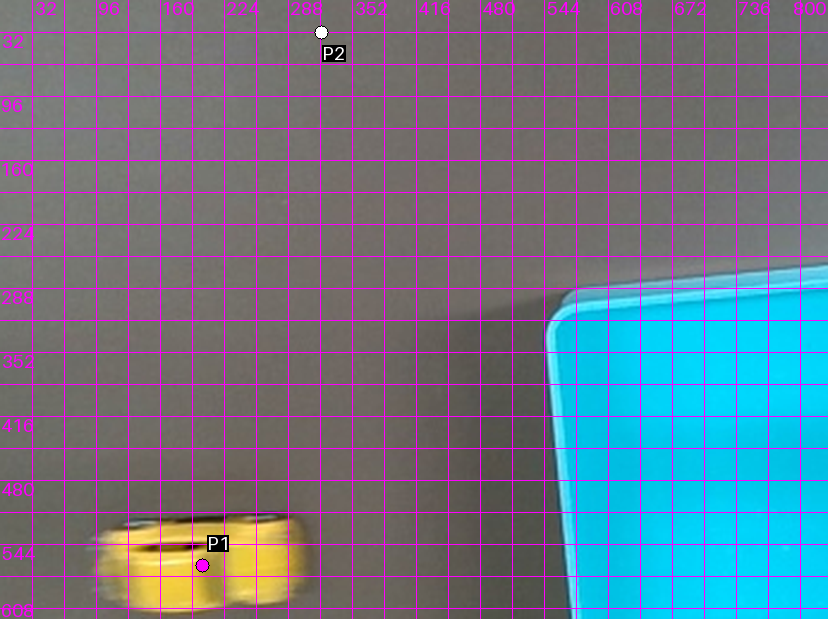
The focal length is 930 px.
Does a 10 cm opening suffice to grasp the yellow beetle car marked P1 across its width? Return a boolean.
true

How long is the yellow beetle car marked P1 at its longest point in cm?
around 12.3 cm

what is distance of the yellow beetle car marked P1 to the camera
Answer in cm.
around 49.9 cm

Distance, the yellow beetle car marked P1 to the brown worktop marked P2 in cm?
around 28.8 cm

